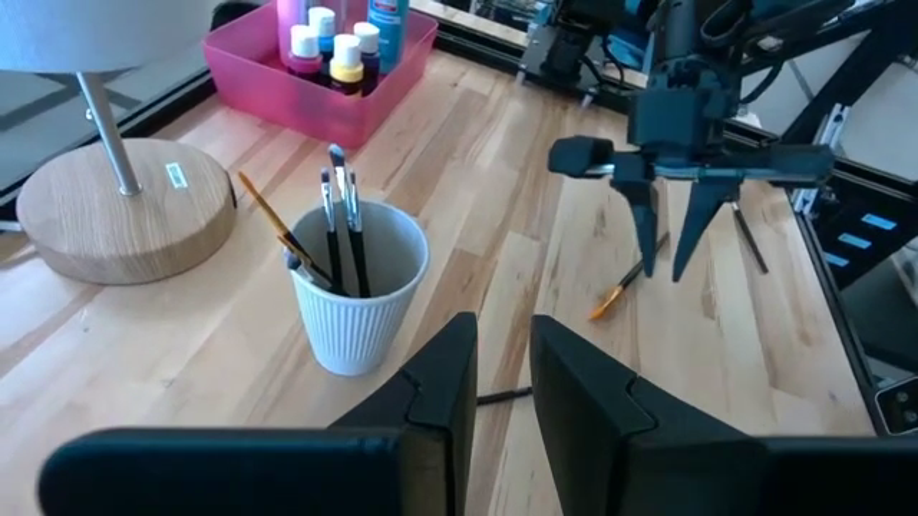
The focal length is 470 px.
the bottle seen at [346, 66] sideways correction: Left 12.9 centimetres.
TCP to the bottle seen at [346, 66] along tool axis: 41.4 centimetres.
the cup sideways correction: Left 7.4 centimetres.
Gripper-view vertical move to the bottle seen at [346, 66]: Up.
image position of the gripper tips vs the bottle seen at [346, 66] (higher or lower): Lower.
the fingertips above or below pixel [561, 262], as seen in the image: Below.
